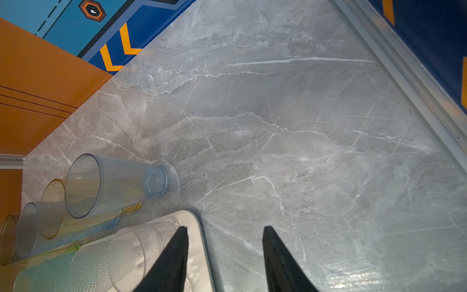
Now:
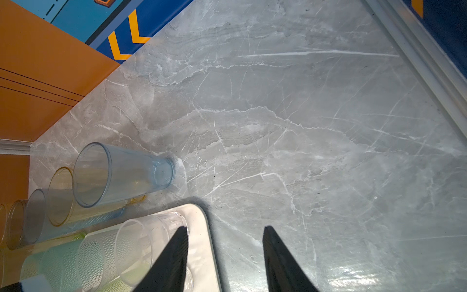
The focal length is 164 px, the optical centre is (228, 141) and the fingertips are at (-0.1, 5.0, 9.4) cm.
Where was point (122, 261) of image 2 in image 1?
[116, 272]
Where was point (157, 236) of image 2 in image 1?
[151, 244]
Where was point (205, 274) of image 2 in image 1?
[203, 284]
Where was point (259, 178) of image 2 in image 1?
[249, 182]
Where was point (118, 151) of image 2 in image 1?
[109, 161]
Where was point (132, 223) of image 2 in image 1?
[125, 232]
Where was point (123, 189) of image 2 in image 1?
[116, 198]
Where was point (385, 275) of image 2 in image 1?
[370, 270]
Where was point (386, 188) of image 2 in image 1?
[367, 186]
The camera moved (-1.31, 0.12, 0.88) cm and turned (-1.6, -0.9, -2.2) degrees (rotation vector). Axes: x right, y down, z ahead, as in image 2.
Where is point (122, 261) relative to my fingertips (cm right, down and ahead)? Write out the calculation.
Same point in image 1: (116, 272)
Lens distortion: small
With the camera's turn undone = (116, 272) rotated by (1.6, 0.9, 2.2) degrees = (117, 259)
Shift in x = 117 - 122 = -5 px, too small to triangulate
Depth ~ 24.7 cm
Right of the camera ~ -15.9 cm
Down from the camera ~ 17.0 cm
From the fingertips = (right, down, depth) - fingertips = (-15.9, 17.0, 24.7) - (-0.1, 5.0, 9.4) = (-15.8, 12.0, 15.3) cm
Would the fingertips close on that exact spot? no
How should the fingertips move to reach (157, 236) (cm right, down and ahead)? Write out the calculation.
Same point in image 1: (151, 244)
Lens distortion: small
With the camera's turn undone = (151, 244) rotated by (1.6, 0.9, 2.2) degrees = (152, 234)
Shift in x = 152 - 157 = -5 px, too small to triangulate
Depth ~ 23.6 cm
Right of the camera ~ -10.2 cm
Down from the camera ~ 12.9 cm
From the fingertips = (right, down, depth) - fingertips = (-10.2, 12.9, 23.6) - (-0.1, 5.0, 9.4) = (-10.1, 7.9, 14.2) cm
Would the fingertips close on that exact spot? no
